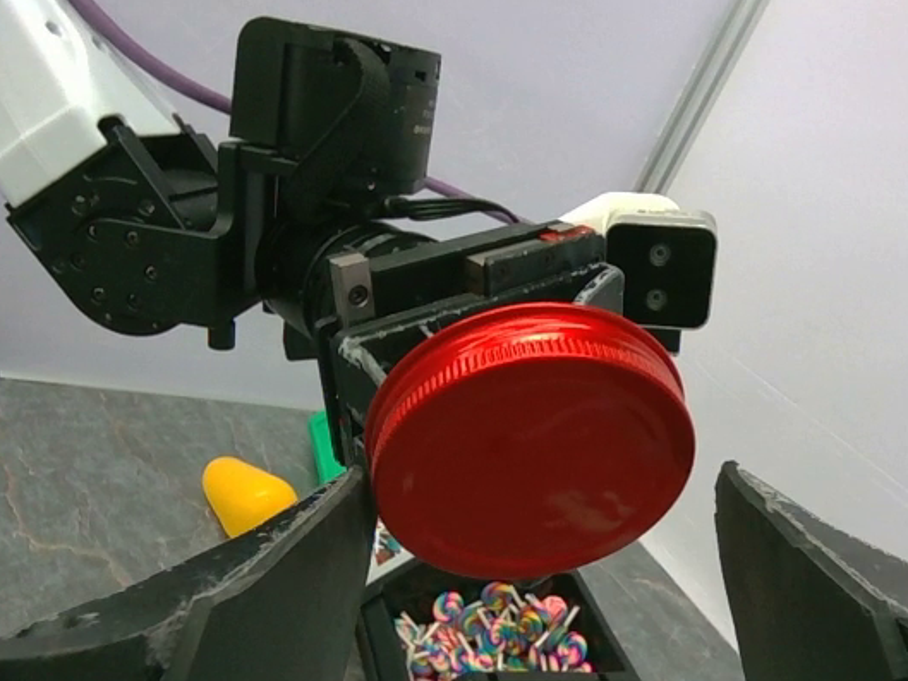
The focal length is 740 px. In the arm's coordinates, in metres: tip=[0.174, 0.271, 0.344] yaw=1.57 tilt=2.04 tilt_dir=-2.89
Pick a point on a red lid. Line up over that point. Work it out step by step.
Red lid: at (531, 436)
Going straight down, the gripper lands at: (532, 502)
Offset right in the image ≈ -0.008 m
Offset up in the image ≈ -0.010 m (as if seen from straight overhead; perspective puts the point's pixel above the landing spot)
Image right, in the arm's axes = (cos(yaw), sin(yaw)) = (cos(1.57), sin(1.57)) = (0.001, 1.000)
Image up, in the arm's axes = (-sin(yaw), cos(yaw)) = (-1.000, 0.001)
Move = offset right · image right + offset up · image up = -0.008 · (0.001, 1.000) + (-0.010) · (-1.000, 0.001) = (0.010, -0.008) m
Goal = tip + move = (0.174, 0.271) + (0.010, -0.008) = (0.184, 0.263) m
Distance to move = √(0.010² + (-0.008)²) = 0.013 m
Lined up to begin with (within 0.02 m)? 0.013 < 0.02, so yes
